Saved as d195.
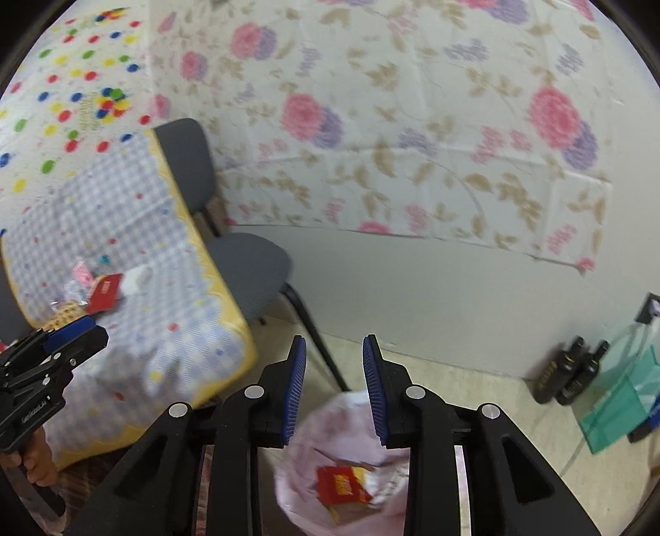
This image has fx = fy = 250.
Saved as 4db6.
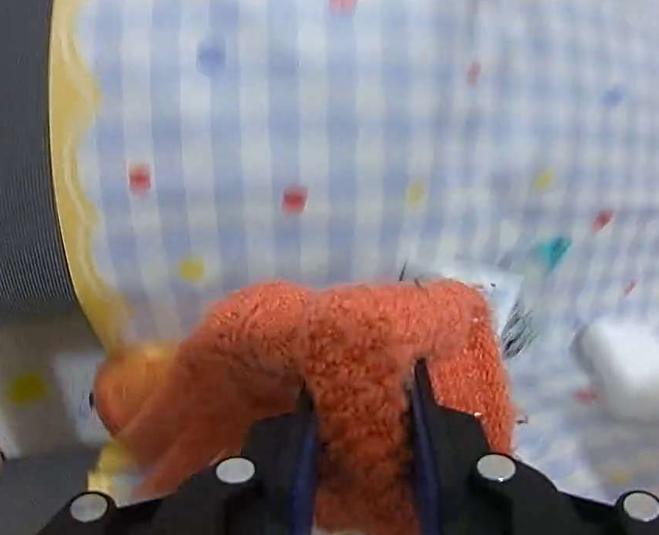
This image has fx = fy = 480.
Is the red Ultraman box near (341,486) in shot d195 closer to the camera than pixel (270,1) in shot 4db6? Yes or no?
No

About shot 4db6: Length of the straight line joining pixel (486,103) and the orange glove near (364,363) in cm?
23.4 cm

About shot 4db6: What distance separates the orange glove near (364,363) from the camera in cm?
10.7 cm

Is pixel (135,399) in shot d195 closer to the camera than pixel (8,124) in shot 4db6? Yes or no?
No

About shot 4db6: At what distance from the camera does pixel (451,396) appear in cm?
12.0 cm

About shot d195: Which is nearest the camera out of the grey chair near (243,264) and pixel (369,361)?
Pixel (369,361)

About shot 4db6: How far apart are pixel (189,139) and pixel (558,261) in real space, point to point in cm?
28.0 cm

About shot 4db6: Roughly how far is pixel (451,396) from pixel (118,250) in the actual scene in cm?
19.9 cm

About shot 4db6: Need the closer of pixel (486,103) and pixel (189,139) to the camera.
Pixel (189,139)

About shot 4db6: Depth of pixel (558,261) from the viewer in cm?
34.3 cm

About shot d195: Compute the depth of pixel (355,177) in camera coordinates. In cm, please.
49.5 cm

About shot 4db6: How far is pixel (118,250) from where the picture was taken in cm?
24.6 cm

